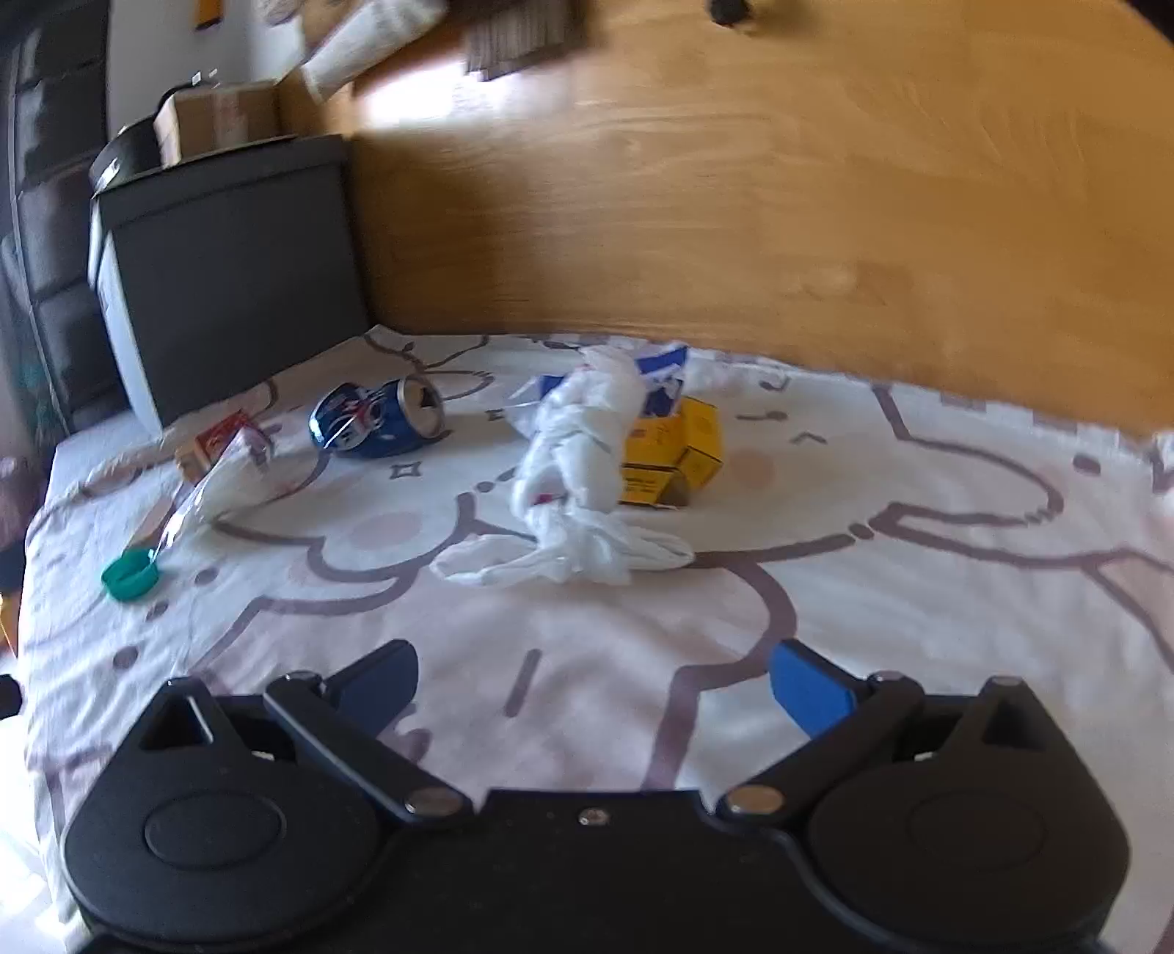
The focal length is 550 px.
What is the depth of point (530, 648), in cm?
22.4
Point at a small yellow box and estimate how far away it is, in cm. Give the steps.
Location: (670, 455)
Opposite edges: (668, 507), (676, 412)
Size in pixels = √((676 − 668)² + (507 − 412)²) = 95 px
Real size ≈ 5.3 cm
Depth = focal length × real size / size in pixels = 550 × 5.3 / 95 = 30.7 cm
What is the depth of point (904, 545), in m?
0.247
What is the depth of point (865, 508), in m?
0.277
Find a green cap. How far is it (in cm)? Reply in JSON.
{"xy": [132, 574], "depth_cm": 29.2}
